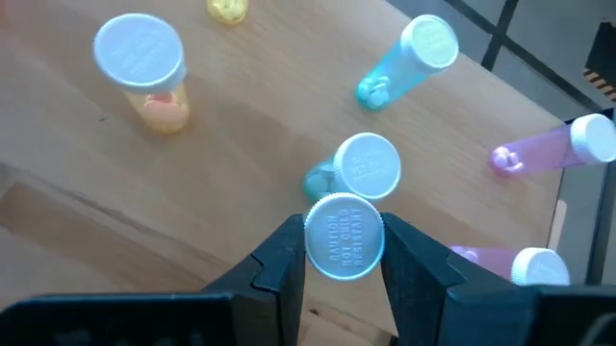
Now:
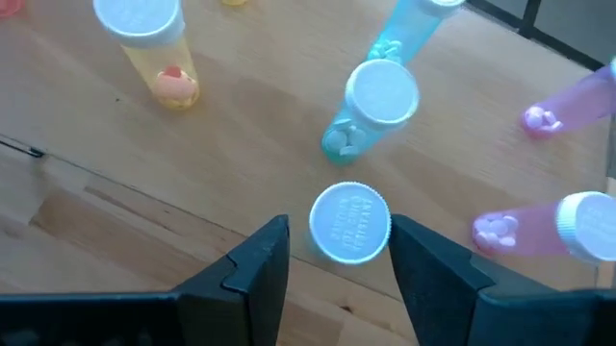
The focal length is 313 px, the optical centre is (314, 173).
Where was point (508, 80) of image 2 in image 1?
[482, 119]
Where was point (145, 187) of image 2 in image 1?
[130, 212]
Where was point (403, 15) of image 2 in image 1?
[396, 65]
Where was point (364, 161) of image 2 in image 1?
hidden
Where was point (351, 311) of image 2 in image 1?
[318, 314]
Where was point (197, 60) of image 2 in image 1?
[188, 80]
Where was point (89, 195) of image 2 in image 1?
[57, 192]
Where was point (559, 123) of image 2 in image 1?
[521, 164]
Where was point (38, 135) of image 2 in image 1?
[14, 154]
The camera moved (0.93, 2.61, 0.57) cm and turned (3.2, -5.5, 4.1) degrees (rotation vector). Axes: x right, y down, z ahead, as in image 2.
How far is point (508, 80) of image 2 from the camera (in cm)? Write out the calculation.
In image 1: (482, 119)
Lens distortion: small
Corrected for the turn = (482, 119) rotated by (-3.2, 5.5, -4.1) degrees = (517, 121)
Disparity in y = 121 − 80 = 41 px
Pixels from centre = 121 − 173 = -52 px
Depth = (focal length × move down − pixels from centre × move ahead) / disparity = (313 × 2.61 − (-52) × 0.57) / 41 = (816.93 − (-29.64)) / 41 = 846.57 / 41 = 20.6 cm
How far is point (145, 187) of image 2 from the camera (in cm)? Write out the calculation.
In image 1: (130, 212)
Lens distortion: small
Corrected for the turn = (130, 212) rotated by (-3.2, 5.5, -4.1) degrees = (171, 239)
Disparity in y = 239 − 187 = 52 px
Pixels from centre = 239 − 173 = 66 px
Depth = (focal length × move down − pixels from centre × move ahead) / disparity = (313 × 2.61 − 66 × 0.57) / 52 = (816.93 − 37.62) / 52 = 779.31 / 52 = 15.0 cm
